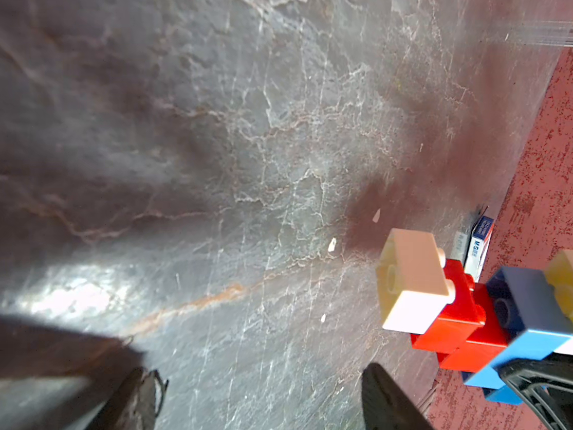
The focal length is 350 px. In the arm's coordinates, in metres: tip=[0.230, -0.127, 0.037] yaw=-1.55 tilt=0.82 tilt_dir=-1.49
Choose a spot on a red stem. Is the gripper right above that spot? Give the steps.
Red stem: pixel (456, 324)
Where the gripper would land: (195, 328)
Gap right in the image: about 0.095 m
Gap up in the image: about -0.029 m
Image right, in the arm's axes = (cos(yaw), sin(yaw)) = (cos(-1.55), sin(-1.55)) = (0.021, -1.000)
Image up, in the arm's axes = (-sin(yaw), cos(yaw)) = (1.000, 0.021)
Move = gap right * image right + gap up * image up = 0.095 * (0.021, -1.000) + (-0.029) * (1.000, 0.021) = (-0.027, -0.096) m
Target = tip + move = (0.230, -0.127) + (-0.027, -0.096) = (0.203, -0.223) m
Distance to move = sqrt((-0.027)^2 + (-0.096)^2) = 0.100 m
Lined up (within 0.02 m)? 0.100 >= 0.02, so no
